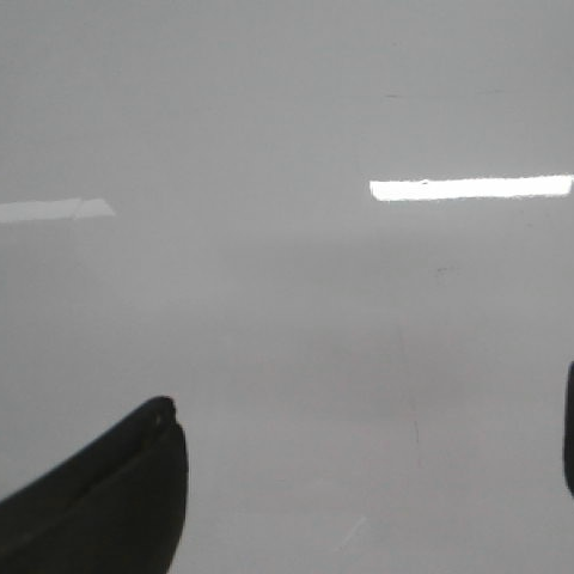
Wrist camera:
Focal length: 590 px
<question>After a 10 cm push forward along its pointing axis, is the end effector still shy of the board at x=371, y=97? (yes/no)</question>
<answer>Yes.</answer>
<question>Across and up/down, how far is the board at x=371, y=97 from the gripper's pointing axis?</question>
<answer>0.2 cm left, then 4.7 cm up.</answer>
